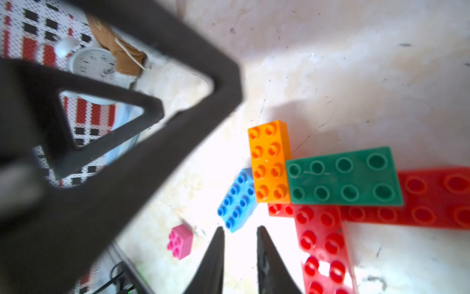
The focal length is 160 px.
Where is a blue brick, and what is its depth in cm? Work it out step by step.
Location: (239, 204)
Endpoints: (228, 192), (254, 208)
Span in pixels = sqrt((254 - 228)**2 + (208 - 192)**2) = 31 px
Actual span ~ 3.4 cm
Distance = focal length * actual span / span in pixels = 160 * 3.4 / 31 = 17.5 cm
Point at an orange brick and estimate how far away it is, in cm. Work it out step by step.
Location: (268, 137)
Endpoints: (252, 165), (285, 161)
Span in pixels = sqrt((285 - 252)**2 + (165 - 161)**2) = 33 px
Actual span ~ 2.9 cm
Distance = focal length * actual span / span in pixels = 160 * 2.9 / 33 = 14.1 cm
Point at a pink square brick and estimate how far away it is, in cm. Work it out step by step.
Location: (180, 237)
Endpoints: (169, 240), (192, 243)
Span in pixels = sqrt((192 - 169)**2 + (243 - 240)**2) = 23 px
Actual span ~ 3.5 cm
Distance = focal length * actual span / span in pixels = 160 * 3.5 / 23 = 24.3 cm
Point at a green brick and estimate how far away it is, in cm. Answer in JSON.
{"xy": [355, 178], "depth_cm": 10.1}
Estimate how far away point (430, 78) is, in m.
0.111
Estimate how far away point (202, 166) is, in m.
0.244
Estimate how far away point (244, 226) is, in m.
0.196
